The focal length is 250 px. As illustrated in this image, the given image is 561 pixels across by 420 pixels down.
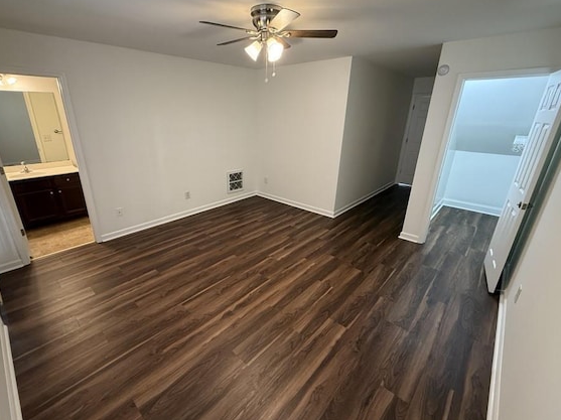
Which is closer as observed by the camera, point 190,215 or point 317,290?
point 317,290

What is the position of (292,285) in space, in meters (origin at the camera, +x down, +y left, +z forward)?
(0.77, -0.11, 2.63)

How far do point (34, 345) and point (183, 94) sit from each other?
3.35 m

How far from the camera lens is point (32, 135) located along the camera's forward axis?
3655 mm

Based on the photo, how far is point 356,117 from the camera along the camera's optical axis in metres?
4.09

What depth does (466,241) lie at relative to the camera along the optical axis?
12.4 feet

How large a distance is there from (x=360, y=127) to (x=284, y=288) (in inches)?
120

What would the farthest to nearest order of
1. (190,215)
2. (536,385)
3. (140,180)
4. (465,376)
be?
1. (190,215)
2. (140,180)
3. (465,376)
4. (536,385)

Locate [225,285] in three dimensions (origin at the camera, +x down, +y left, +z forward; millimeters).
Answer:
(771, 580, 2571)

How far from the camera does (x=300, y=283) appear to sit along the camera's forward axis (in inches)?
105

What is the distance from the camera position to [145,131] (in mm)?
3384

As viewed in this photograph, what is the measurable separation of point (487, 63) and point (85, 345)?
4423 millimetres

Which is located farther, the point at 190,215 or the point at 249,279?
the point at 190,215

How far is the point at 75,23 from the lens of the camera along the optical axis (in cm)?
211

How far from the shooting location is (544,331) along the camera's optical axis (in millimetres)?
1305

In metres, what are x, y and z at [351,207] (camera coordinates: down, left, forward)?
(-0.04, -1.29, 4.84)

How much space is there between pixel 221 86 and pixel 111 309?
140 inches

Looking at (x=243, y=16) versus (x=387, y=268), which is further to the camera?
(x=387, y=268)

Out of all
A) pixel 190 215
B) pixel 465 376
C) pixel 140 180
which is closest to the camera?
pixel 465 376

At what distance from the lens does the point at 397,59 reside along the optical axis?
377 cm

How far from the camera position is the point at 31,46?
233 centimetres

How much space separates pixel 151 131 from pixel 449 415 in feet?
13.5

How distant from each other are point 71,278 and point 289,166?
3.56 m
